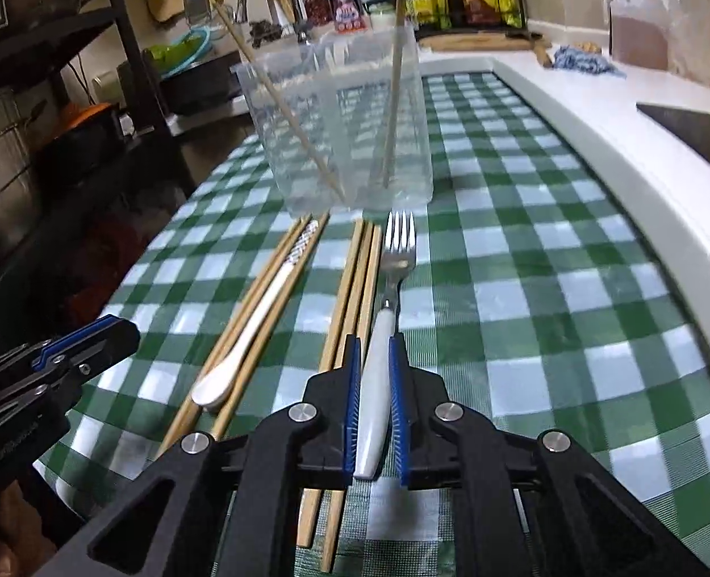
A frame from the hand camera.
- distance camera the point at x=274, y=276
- Somewhere near 26 cm.
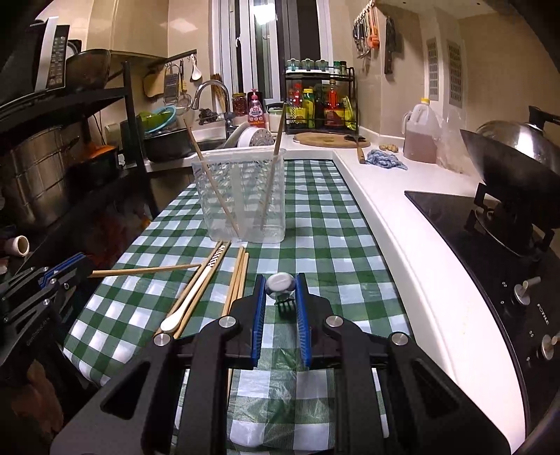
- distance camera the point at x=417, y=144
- Somewhere near 62 cm.
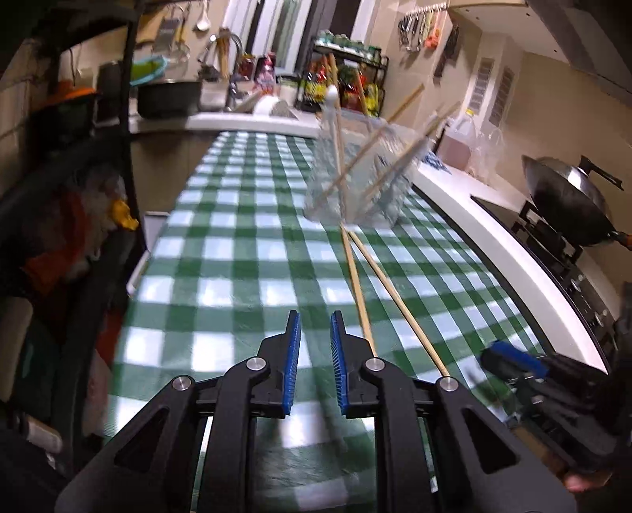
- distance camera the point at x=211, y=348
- Somewhere near 16 cm.
